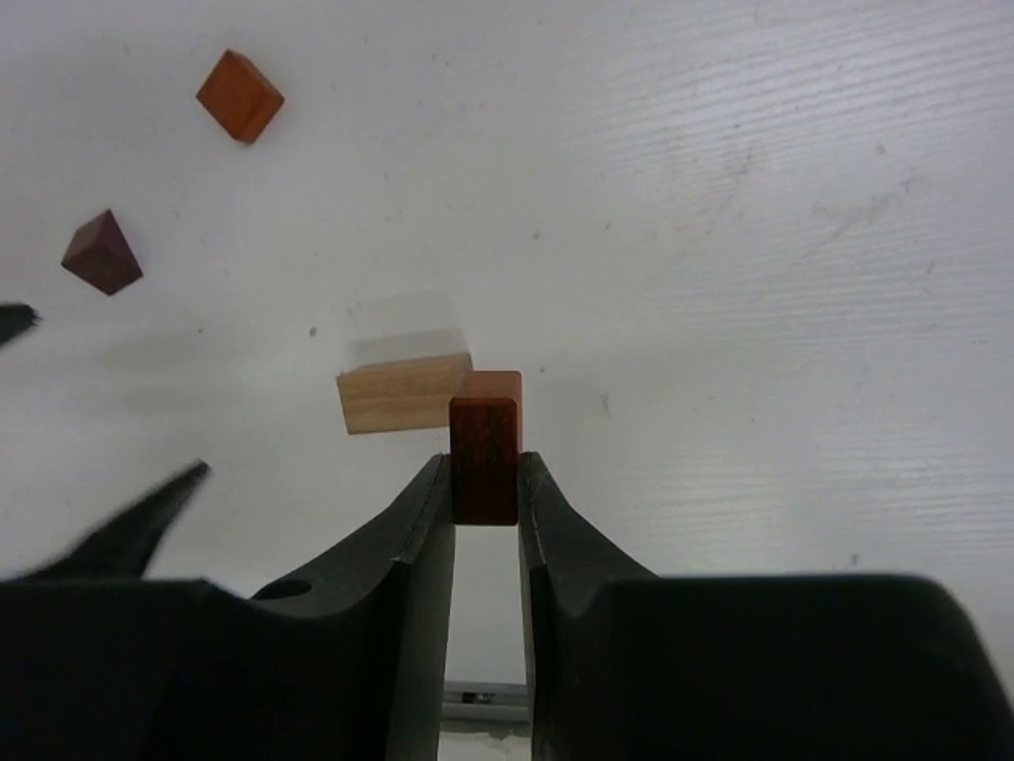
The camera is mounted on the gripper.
the dark brown cube located at (100, 257) distance from viewpoint - 33.6 cm.
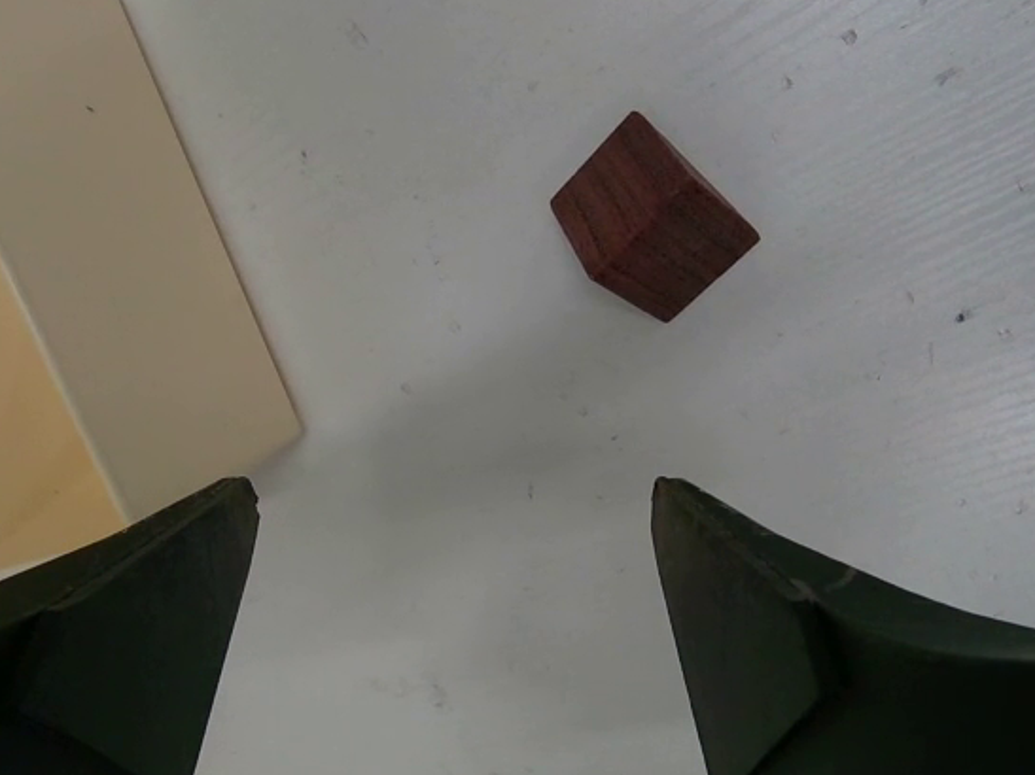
the dark brown cube distance from viewpoint - 15.7 cm.
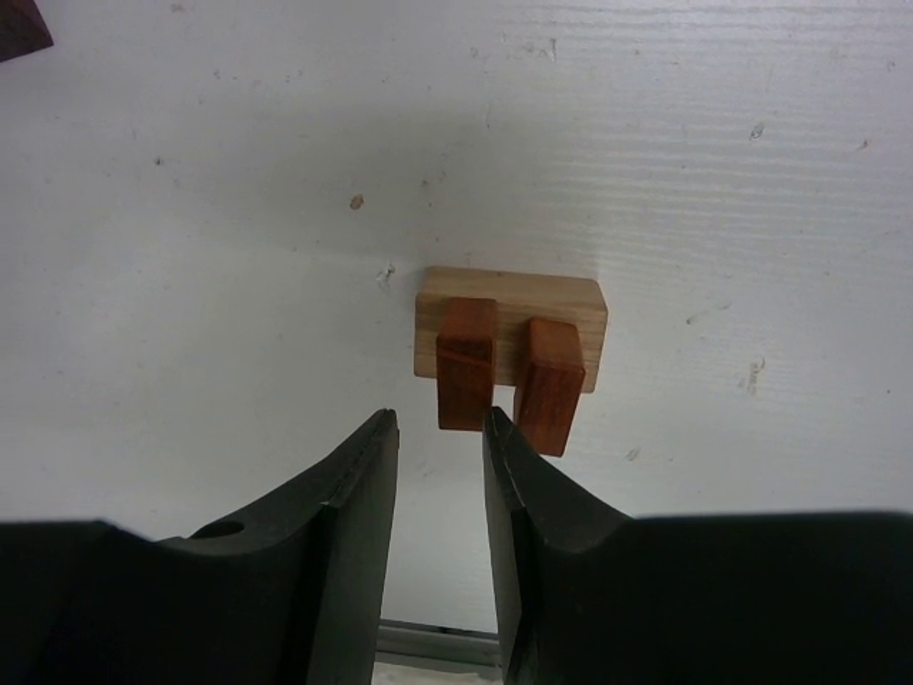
the dark brown cube located at (467, 336) distance from viewpoint - 14.7 cm.
